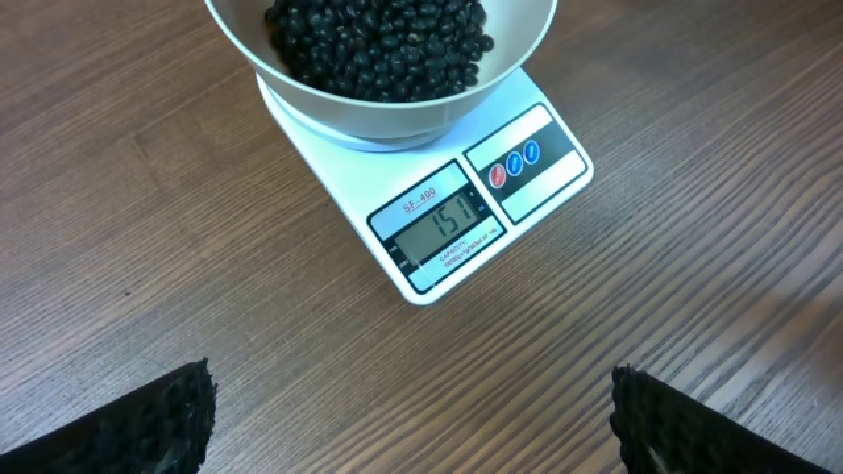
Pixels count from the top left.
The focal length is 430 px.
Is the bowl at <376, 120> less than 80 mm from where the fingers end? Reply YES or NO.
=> NO.
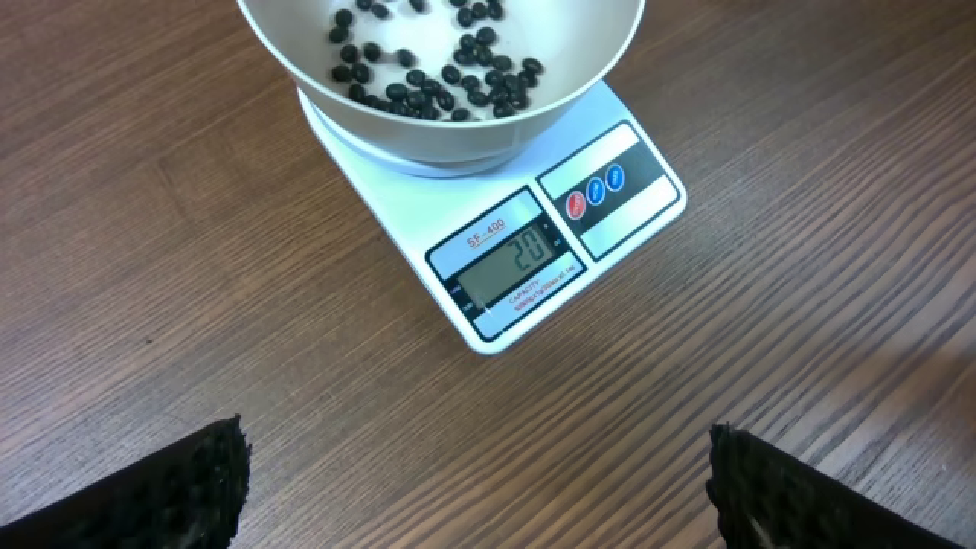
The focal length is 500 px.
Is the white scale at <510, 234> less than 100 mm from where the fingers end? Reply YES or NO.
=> NO.
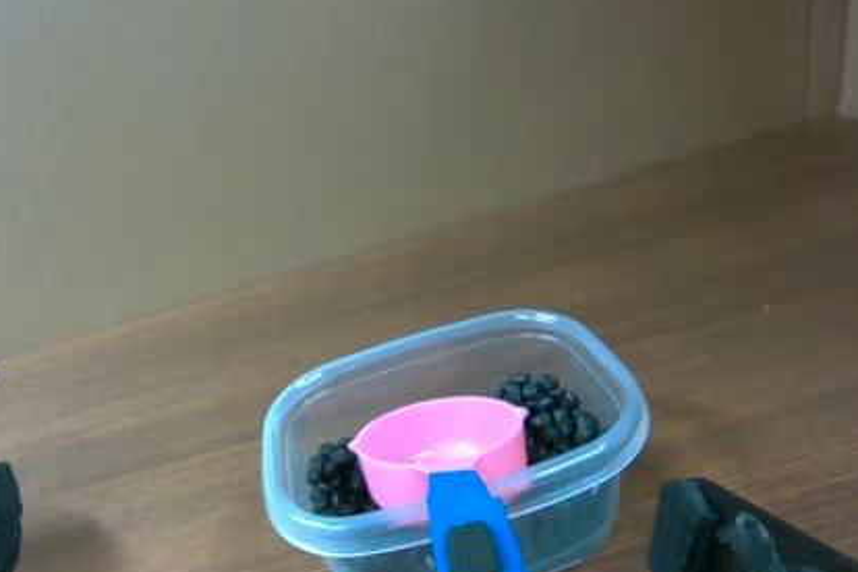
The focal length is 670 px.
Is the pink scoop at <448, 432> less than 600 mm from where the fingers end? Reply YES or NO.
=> YES.
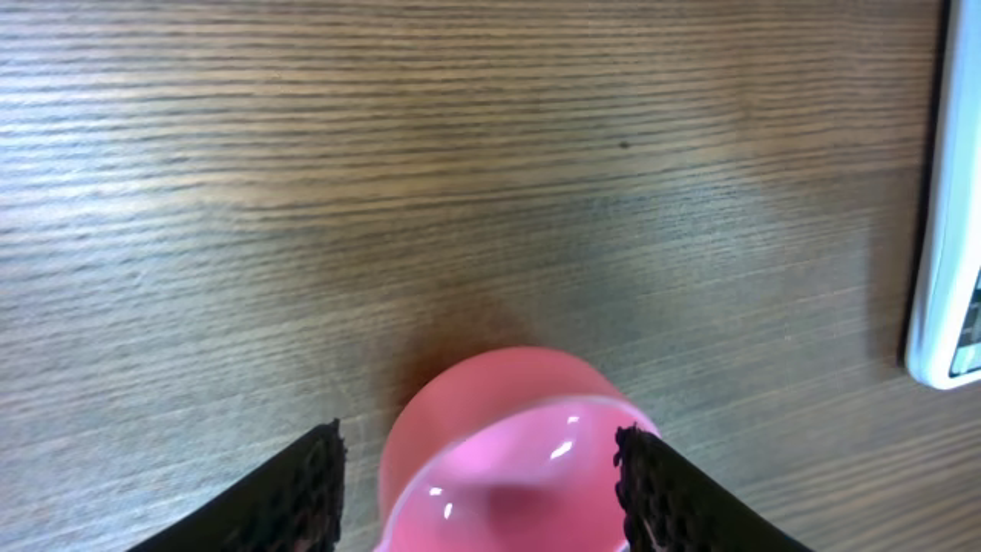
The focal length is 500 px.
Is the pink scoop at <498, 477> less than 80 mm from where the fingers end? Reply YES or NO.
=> YES.
